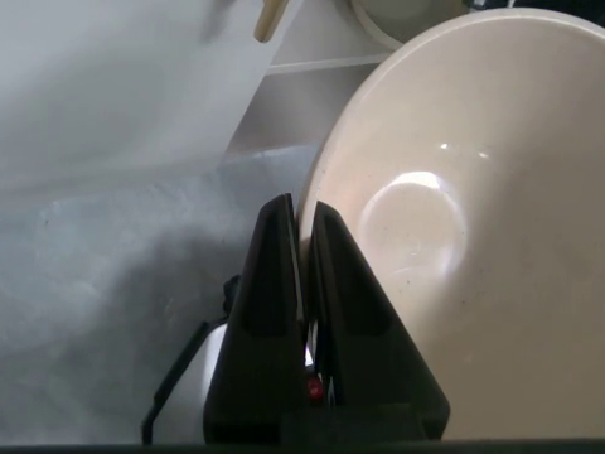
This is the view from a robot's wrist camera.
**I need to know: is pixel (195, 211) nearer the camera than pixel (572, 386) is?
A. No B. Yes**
A. No

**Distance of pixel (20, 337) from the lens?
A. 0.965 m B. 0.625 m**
B. 0.625 m

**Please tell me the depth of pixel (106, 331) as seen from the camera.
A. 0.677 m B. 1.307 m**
A. 0.677 m

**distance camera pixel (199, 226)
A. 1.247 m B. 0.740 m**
B. 0.740 m

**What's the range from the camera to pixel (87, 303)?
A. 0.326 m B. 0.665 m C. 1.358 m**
B. 0.665 m

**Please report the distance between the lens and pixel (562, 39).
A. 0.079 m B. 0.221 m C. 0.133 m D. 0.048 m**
C. 0.133 m

